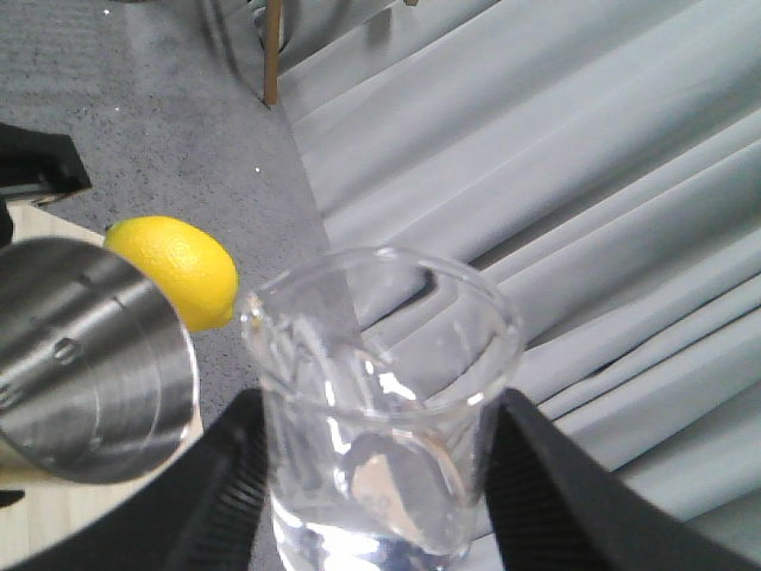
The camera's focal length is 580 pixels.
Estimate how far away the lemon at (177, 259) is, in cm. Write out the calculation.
Physical size ≈ 8.2 cm
Endpoints: (134, 217), (232, 313)
Size in the image = √((232 − 134)² + (313 − 217)²) = 137 px
Depth = focal length × physical size / size in the image = 580 × 8.2 / 137 = 34.7 cm
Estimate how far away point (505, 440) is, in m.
0.100
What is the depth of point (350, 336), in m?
0.117
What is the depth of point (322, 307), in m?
0.111
